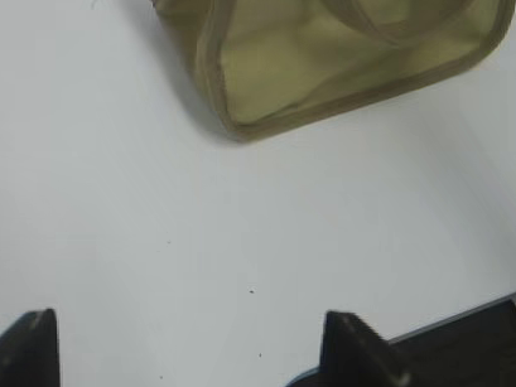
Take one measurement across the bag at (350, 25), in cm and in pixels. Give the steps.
Real size ≈ 24.3 cm
Edge pixels: (164, 25), (509, 25)
Size in pixels = 509 - 164 = 345 px
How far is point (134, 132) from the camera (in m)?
0.428
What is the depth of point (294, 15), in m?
0.368
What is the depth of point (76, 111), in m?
0.435
